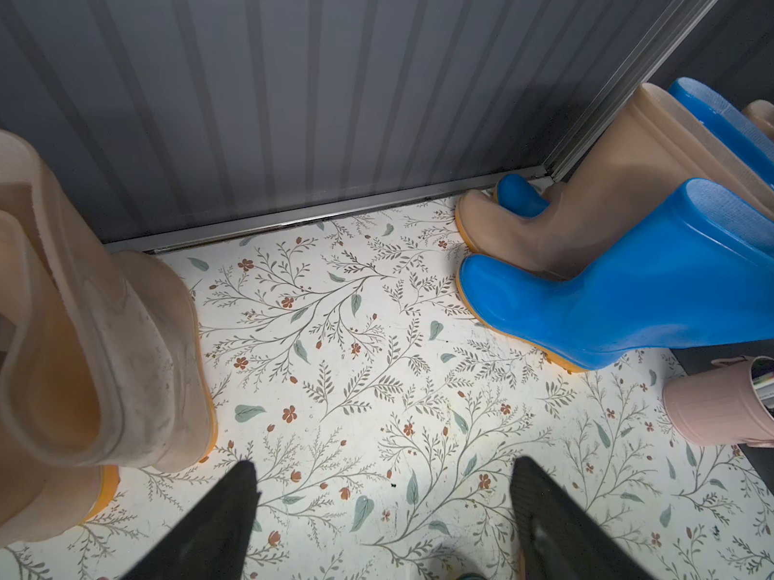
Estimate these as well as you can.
Euclidean distance to the bright blue rubber rain boot at column 706, row 276 from fingertips:
33.4 cm
the corner boot at column 654, row 150 in-plane fingertip correction:
right: 26.8 cm; up: 5.8 cm
gripper approach distance the corner boot at column 654, row 150:
27.9 cm
